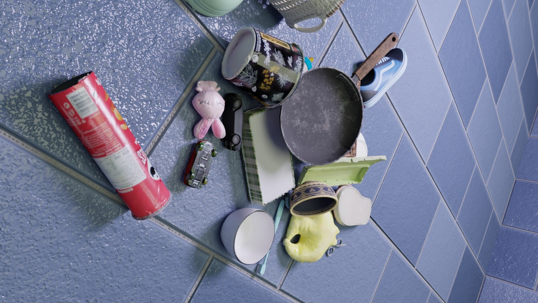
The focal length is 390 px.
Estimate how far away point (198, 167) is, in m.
0.701
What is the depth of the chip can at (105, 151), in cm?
58.5
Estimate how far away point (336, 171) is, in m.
0.915
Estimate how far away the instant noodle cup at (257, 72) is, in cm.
73.6
